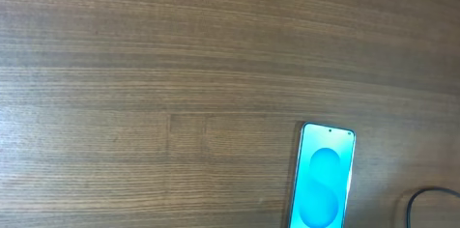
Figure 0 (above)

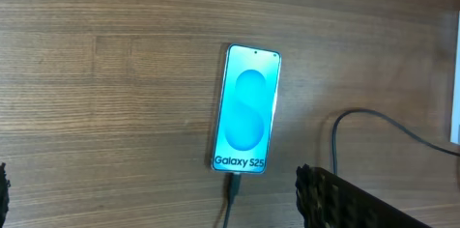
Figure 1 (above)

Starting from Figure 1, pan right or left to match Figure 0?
left
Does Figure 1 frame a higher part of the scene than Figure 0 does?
no
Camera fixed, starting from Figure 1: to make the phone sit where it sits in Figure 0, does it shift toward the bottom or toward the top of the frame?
toward the bottom
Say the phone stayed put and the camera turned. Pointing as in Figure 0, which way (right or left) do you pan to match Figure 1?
right
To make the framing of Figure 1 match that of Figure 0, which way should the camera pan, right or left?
left
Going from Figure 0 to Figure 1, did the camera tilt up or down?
down
